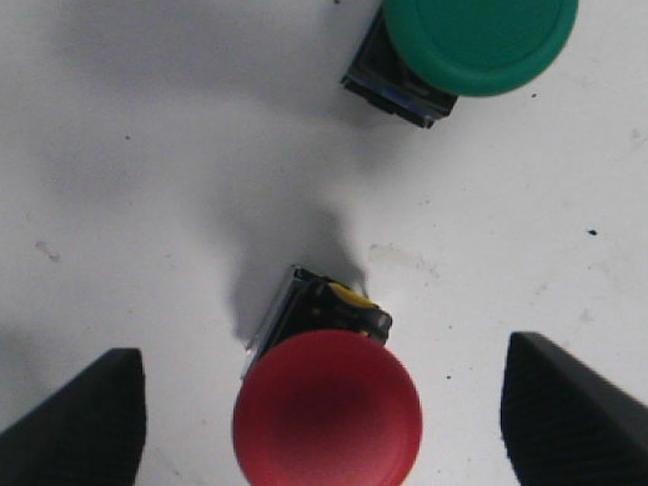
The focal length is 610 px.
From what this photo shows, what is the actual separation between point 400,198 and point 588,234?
0.213ft

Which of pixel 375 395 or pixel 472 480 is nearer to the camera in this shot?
pixel 375 395

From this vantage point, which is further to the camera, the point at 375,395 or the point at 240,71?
the point at 240,71

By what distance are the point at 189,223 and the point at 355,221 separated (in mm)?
53

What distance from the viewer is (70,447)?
0.082 m

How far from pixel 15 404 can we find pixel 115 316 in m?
0.041

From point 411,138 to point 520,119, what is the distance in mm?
36

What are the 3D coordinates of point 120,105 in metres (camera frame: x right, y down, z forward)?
(-0.063, -0.042, 0.189)

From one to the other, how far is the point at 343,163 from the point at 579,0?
9.2 centimetres

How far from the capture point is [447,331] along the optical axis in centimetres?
20.5

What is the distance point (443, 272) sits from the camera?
202 millimetres

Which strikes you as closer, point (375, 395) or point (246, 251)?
point (375, 395)

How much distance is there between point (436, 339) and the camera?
20.5 centimetres

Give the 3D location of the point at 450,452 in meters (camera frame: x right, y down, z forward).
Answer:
(0.043, 0.070, 0.210)

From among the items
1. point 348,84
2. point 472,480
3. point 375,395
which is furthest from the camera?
point 472,480

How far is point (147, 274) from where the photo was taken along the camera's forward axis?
19.7 centimetres

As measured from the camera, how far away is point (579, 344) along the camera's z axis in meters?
0.208

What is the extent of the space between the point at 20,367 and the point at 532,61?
17.4 cm

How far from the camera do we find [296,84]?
0.629 feet

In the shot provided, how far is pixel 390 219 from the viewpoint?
0.199m

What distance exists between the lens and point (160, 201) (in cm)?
19.4

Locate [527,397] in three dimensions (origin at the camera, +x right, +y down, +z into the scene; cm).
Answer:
(3.3, 2.5, 10.0)

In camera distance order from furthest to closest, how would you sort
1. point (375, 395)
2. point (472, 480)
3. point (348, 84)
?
point (472, 480)
point (348, 84)
point (375, 395)
